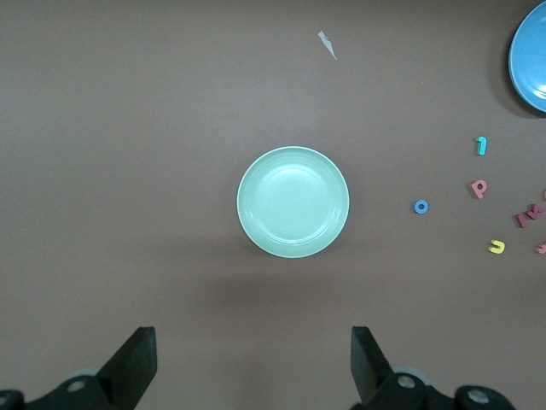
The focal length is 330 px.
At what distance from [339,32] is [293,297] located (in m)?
0.485

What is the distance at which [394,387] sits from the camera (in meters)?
0.103

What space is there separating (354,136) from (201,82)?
28.6 cm

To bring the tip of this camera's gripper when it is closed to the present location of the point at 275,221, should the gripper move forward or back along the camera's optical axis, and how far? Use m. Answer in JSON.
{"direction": "forward", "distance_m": 0.441}

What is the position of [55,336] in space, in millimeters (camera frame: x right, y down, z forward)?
(-422, 244, 629)

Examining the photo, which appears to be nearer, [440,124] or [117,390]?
[117,390]

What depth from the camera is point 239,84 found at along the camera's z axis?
57.8 cm

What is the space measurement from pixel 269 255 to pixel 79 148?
1.285 feet

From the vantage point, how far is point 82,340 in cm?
63.1

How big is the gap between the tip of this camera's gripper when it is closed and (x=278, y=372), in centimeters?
55.1

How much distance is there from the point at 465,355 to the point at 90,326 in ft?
2.421

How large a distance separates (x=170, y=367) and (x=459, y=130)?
707 millimetres

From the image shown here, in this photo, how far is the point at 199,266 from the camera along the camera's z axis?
0.618m

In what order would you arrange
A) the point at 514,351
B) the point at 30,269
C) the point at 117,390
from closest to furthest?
the point at 117,390, the point at 30,269, the point at 514,351

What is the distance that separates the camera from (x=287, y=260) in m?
0.620

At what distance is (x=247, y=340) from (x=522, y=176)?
604mm

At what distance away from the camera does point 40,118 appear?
577 millimetres

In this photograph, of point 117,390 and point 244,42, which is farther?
point 244,42

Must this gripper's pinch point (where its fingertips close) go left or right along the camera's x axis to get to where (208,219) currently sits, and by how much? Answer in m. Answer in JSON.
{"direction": "left", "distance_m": 0.113}

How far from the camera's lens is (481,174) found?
0.609 m

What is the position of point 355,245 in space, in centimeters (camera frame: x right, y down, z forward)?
(14.9, 6.9, 62.0)

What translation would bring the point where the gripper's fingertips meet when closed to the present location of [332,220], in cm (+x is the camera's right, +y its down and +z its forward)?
(11.3, -4.1, 43.5)

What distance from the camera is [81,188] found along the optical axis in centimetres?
59.5

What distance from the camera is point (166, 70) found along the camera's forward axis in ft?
1.877

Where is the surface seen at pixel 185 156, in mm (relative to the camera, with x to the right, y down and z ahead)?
(-161, -93, 592)

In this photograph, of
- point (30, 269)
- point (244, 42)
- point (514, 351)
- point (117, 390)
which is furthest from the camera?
point (514, 351)
